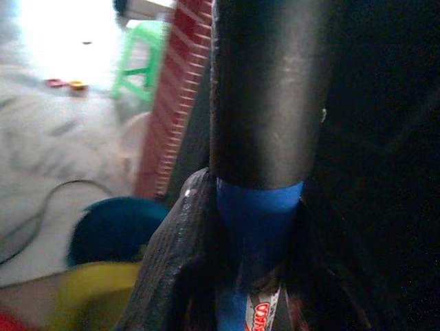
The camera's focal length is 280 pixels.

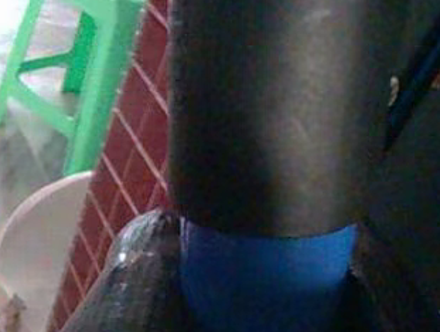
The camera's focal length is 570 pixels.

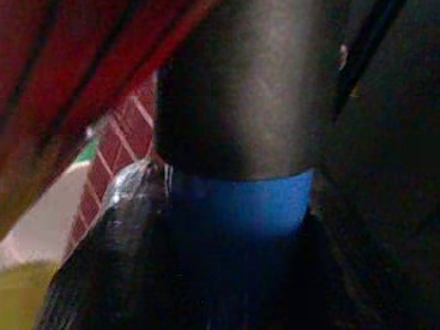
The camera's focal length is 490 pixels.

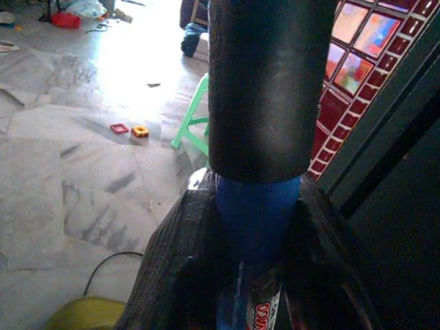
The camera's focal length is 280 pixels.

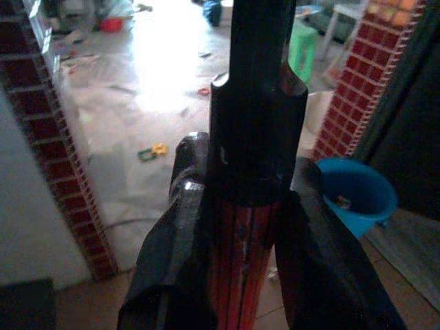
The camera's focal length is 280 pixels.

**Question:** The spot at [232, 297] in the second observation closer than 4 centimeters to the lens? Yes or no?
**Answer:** no

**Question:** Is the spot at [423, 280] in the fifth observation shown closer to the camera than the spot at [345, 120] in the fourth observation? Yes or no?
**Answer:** no

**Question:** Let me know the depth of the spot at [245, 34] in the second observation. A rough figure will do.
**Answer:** 6 centimeters

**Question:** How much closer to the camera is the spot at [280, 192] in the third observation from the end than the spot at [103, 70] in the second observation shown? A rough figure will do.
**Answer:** 115 centimeters

